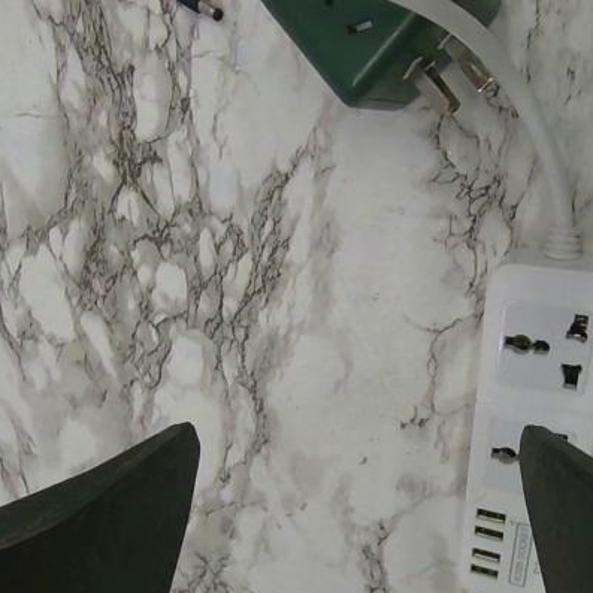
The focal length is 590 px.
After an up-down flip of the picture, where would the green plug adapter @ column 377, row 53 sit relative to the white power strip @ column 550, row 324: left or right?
Left.

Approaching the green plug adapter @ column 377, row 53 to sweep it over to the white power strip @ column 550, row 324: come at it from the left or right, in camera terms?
Left.

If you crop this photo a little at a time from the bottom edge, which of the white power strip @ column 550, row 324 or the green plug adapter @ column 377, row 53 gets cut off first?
The white power strip.

